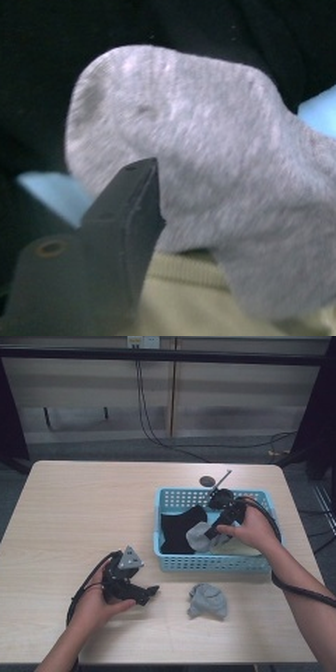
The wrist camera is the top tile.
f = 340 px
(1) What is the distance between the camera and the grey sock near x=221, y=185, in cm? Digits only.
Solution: 11.0
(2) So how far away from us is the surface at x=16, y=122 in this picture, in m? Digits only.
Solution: 0.141
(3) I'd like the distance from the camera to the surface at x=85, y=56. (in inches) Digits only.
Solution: 5.3
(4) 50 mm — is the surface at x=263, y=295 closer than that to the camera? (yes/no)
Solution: no
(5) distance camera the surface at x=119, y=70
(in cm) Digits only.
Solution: 11.9
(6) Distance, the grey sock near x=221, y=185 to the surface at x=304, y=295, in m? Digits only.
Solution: 0.043
